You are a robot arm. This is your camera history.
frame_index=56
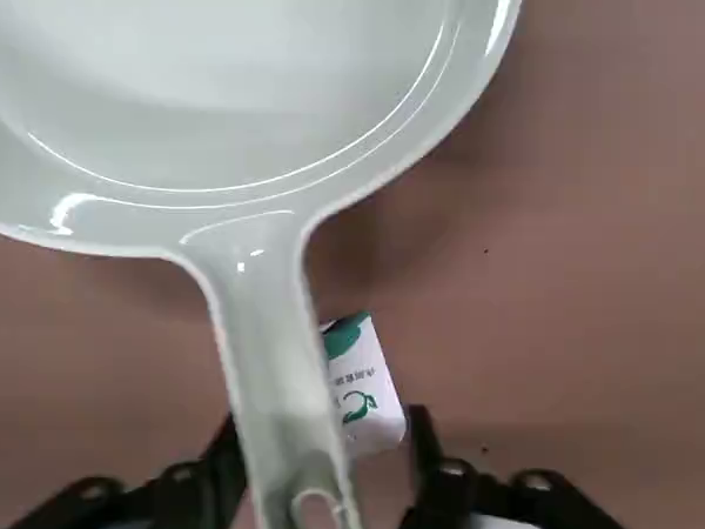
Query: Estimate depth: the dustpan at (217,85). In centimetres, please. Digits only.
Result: 18
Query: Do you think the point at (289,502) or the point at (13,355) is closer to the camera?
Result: point at (289,502)
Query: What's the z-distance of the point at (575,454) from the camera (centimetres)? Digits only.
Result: 23
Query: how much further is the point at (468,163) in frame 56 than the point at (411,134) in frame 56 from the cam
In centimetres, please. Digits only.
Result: 3
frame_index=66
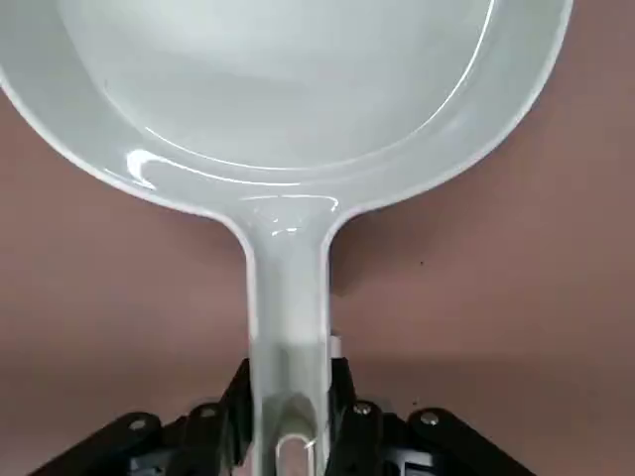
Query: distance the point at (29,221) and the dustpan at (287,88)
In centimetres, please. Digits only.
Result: 17
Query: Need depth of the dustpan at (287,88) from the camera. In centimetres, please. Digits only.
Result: 18
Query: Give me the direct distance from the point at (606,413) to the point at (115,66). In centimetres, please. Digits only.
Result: 38
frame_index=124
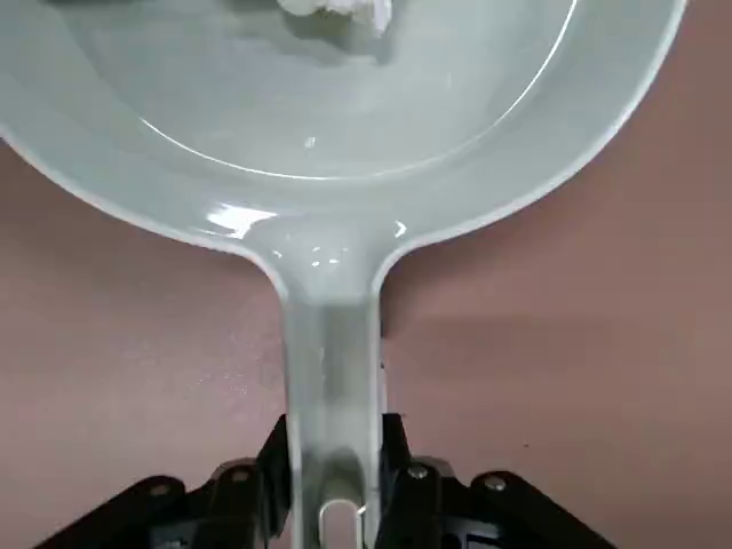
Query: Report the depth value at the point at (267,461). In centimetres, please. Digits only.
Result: 12
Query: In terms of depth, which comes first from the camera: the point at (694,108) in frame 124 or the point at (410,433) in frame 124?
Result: point at (694,108) in frame 124
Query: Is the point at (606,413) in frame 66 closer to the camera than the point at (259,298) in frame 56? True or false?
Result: False.
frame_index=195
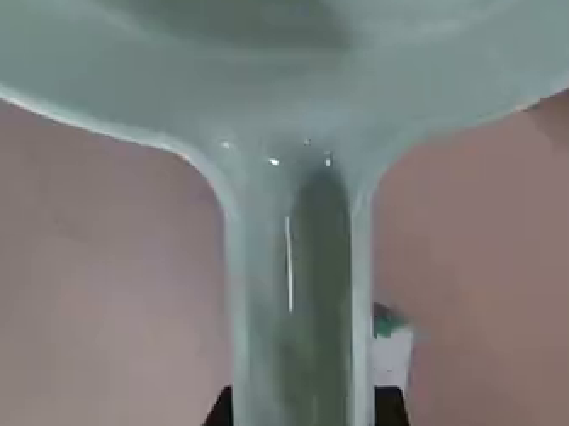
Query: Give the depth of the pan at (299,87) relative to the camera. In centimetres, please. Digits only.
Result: 16
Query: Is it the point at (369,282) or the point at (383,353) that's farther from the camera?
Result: point at (383,353)
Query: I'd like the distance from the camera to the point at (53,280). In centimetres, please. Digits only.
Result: 53
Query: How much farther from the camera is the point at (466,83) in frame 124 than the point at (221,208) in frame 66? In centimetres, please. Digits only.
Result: 4
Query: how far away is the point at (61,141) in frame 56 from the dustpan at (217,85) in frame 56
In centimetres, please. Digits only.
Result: 7
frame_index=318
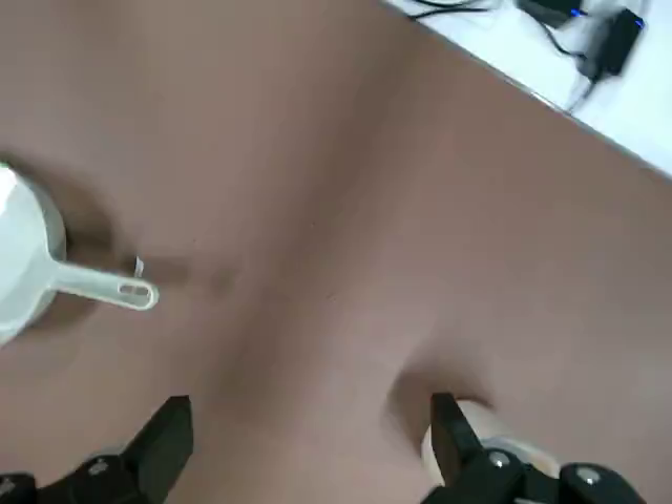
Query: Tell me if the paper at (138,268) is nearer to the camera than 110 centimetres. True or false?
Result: True.
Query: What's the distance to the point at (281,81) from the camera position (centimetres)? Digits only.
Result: 52
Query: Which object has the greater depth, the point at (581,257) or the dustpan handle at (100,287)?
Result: point at (581,257)
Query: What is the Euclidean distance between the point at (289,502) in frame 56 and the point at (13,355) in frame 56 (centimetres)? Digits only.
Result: 16
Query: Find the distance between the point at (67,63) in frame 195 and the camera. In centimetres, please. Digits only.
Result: 15
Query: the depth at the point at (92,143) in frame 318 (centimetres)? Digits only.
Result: 50
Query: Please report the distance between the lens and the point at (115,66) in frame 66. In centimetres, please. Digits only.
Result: 17
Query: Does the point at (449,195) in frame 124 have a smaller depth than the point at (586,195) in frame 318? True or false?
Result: True.
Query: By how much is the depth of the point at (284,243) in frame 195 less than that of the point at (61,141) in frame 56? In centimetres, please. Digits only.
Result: 5
